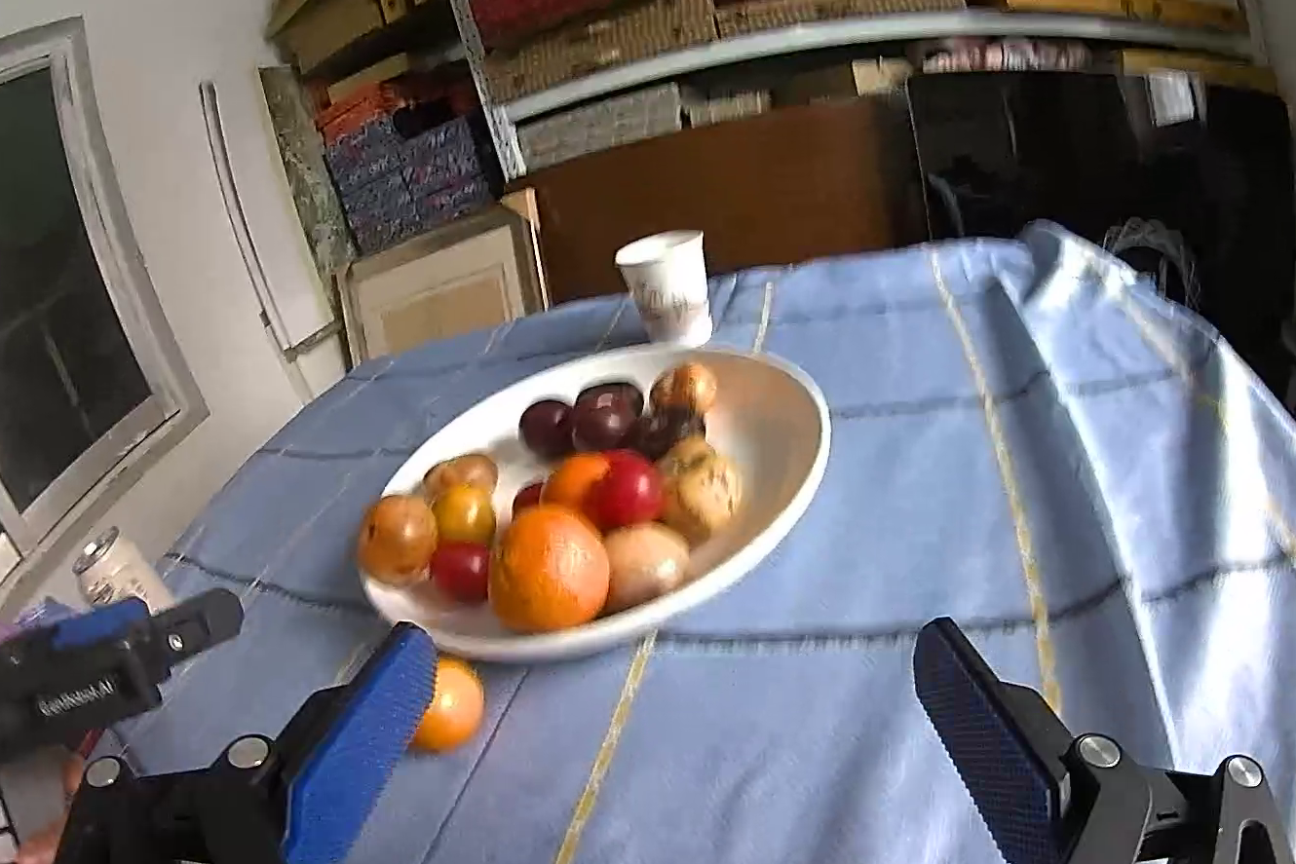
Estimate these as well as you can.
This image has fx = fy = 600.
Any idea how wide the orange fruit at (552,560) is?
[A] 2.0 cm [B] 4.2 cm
B
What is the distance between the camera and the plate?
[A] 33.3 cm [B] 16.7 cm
A
